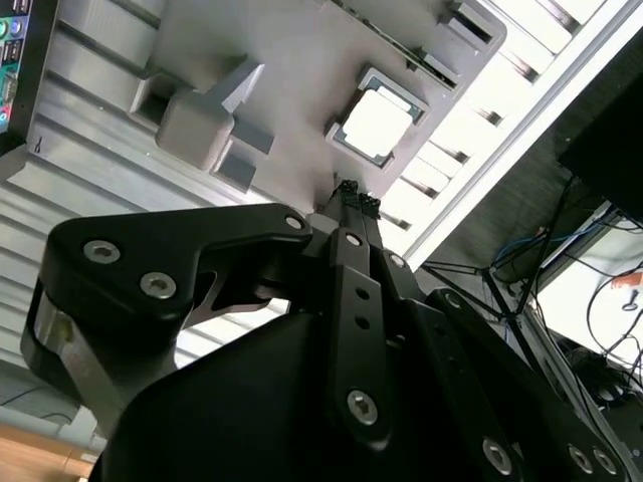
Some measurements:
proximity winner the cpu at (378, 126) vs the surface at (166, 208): The cpu at (378, 126)
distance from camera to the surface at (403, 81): 302 millimeters
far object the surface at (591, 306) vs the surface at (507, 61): The surface at (591, 306)
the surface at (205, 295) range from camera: 101 millimeters
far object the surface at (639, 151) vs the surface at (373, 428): The surface at (639, 151)
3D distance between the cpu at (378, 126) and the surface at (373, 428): 273 millimeters
